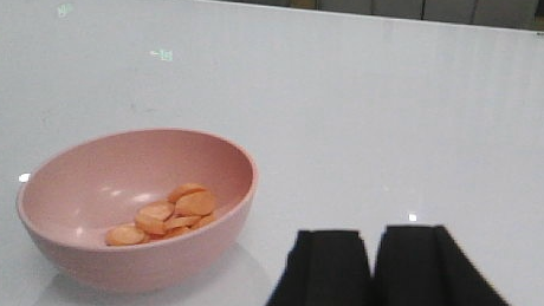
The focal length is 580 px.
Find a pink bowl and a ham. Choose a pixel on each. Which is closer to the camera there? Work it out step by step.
Pink bowl: pixel (66, 251), depth ≈ 29.9 cm
Ham: pixel (164, 215), depth ≈ 38.7 cm
Depths: 29.9 < 38.7
Answer: pink bowl
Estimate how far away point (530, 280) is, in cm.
39.1
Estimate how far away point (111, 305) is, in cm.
34.3
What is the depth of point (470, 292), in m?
0.088
